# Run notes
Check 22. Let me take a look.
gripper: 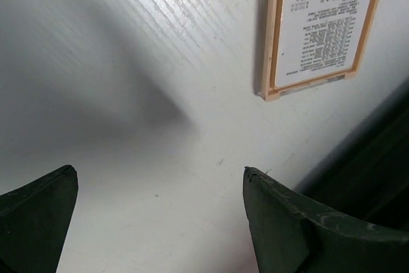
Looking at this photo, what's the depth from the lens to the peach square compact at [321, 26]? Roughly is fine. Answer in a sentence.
By my estimate, the peach square compact at [321, 26] is 17 cm from the camera.

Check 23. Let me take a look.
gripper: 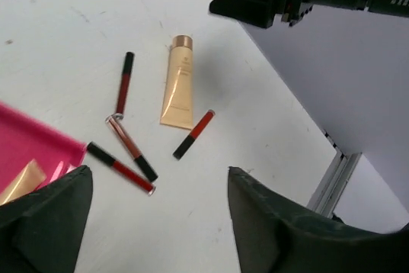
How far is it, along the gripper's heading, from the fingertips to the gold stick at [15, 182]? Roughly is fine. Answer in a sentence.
The forward distance from the fingertips along the gripper's axis to the gold stick at [15, 182] is 5 cm.

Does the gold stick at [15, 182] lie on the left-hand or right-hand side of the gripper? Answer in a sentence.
For alignment with the gold stick at [15, 182], the direction of travel is left.

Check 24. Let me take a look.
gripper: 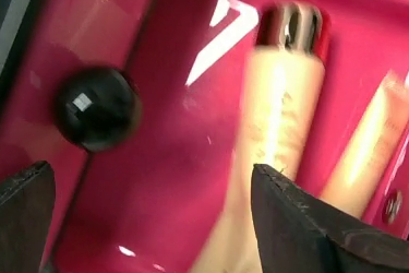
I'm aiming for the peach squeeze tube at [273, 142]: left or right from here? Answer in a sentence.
Relative to the end effector, the peach squeeze tube at [273, 142] falls on the right.

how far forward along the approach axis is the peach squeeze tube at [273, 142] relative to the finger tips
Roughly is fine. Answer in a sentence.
The axial distance from the jaws to the peach squeeze tube at [273, 142] is 3 cm.

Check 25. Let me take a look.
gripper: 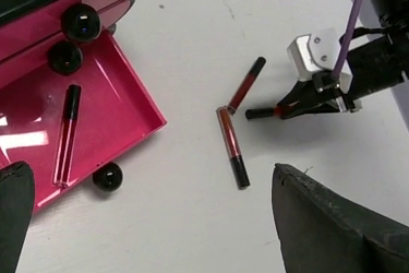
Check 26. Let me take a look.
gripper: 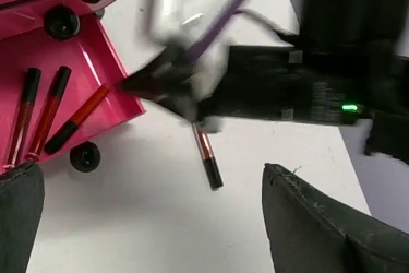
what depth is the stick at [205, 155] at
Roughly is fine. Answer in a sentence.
Seen from the camera, the stick at [205, 155] lies at a depth of 53 cm.

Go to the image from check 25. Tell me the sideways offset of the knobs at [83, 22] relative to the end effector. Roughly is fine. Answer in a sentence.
Measured left/right from the fingertips, the knobs at [83, 22] sit 6 cm to the left.

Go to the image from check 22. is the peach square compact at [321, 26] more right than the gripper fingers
Yes

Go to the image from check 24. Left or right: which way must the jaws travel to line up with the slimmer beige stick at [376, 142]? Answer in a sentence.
Relative to the end effector, the slimmer beige stick at [376, 142] falls on the right.

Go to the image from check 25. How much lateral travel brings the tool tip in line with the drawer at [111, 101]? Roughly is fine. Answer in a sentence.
Centering the tool tip on the drawer at [111, 101] calls for a sideways translation of 6 cm to the left.

